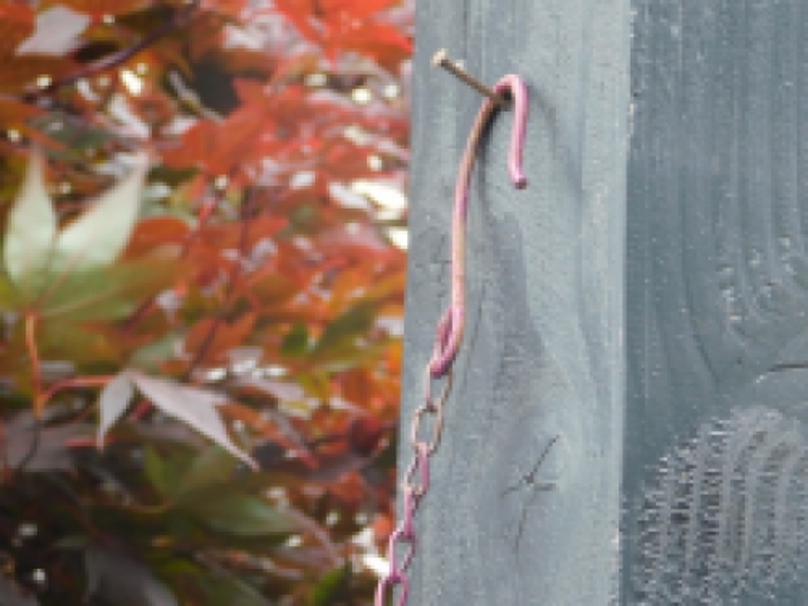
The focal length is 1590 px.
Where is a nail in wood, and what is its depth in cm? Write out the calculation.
Pixel: (467, 78)
Endpoints: (435, 54), (508, 107)
Size in pixels = √((508 − 435)² + (107 − 54)²) = 90 px
Actual size ≈ 2.4 cm
Distance from the camera = focal length × actual size ÷ size in pixels = 1590 × 2.4 ÷ 90 = 42.4 cm
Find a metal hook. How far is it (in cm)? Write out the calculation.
Pixel: (462, 210)
Endpoints: (433, 375), (511, 75)
Size in pixels = √((511 − 433)² + (375 − 75)²) = 310 px
Actual size ≈ 8.2 cm
Distance from the camera = focal length × actual size ÷ size in pixels = 1590 × 8.2 ÷ 310 = 42.1 cm
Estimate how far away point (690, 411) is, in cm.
39.3
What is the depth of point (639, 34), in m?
0.393
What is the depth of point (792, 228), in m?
0.403
